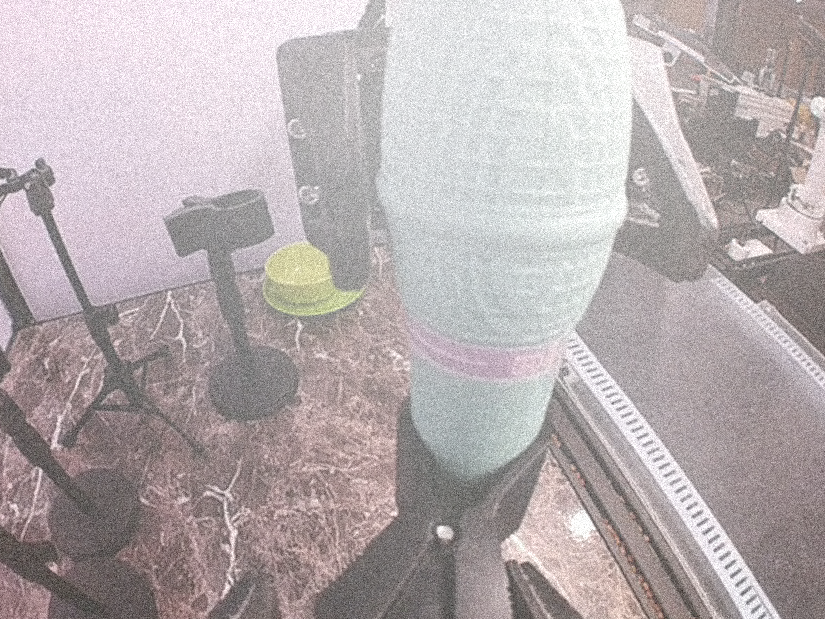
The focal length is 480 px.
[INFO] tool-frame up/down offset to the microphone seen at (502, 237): up: 0.071 meters
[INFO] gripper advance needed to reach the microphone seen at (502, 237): 0.012 meters
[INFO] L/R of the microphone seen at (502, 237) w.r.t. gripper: right
